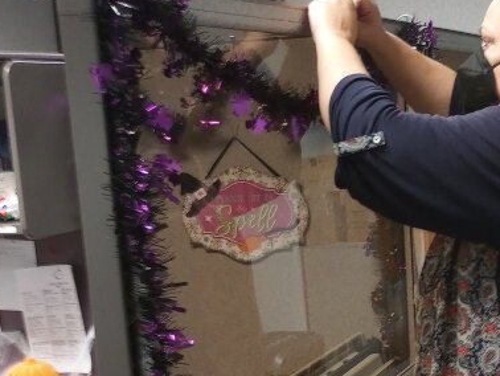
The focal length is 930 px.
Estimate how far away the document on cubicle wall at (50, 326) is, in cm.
192.7
